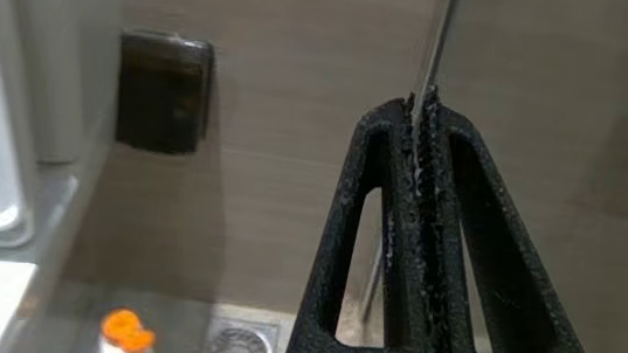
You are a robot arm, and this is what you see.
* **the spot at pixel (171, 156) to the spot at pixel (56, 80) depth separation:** 35.4 centimetres
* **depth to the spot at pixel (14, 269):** 54.3 centimetres
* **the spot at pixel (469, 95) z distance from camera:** 79.7 centimetres
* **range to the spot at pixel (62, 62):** 52.4 centimetres
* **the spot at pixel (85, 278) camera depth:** 102.8 centimetres
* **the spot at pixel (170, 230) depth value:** 96.3 centimetres
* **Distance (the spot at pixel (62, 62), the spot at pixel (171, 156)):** 36.0 centimetres
